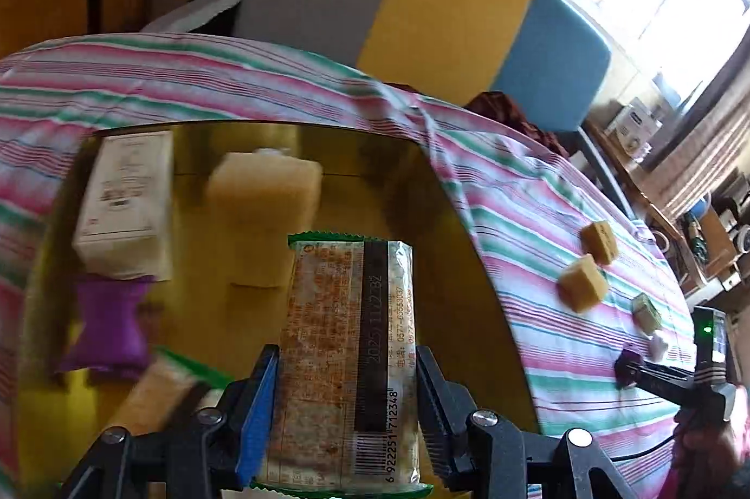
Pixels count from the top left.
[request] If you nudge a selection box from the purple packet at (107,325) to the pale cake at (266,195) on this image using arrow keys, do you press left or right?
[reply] right
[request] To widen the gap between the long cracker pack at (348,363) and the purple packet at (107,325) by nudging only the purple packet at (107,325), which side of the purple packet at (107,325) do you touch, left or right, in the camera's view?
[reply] right
